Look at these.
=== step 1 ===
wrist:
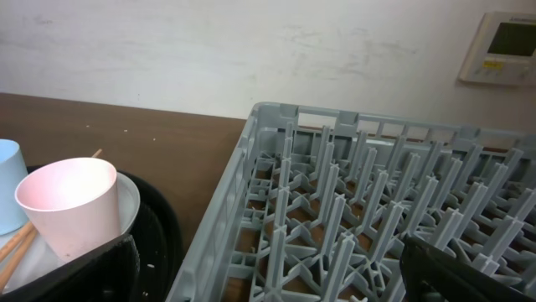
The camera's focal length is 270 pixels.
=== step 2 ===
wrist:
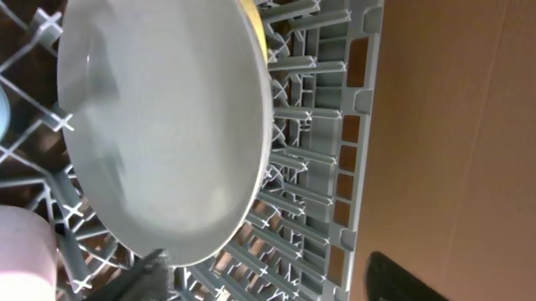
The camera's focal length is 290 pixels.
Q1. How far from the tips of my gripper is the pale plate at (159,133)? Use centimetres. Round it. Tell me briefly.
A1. 13 centimeters from the fingertips.

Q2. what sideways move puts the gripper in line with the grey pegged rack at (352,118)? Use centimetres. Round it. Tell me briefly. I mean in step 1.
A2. Best guess: 14 centimeters to the right.

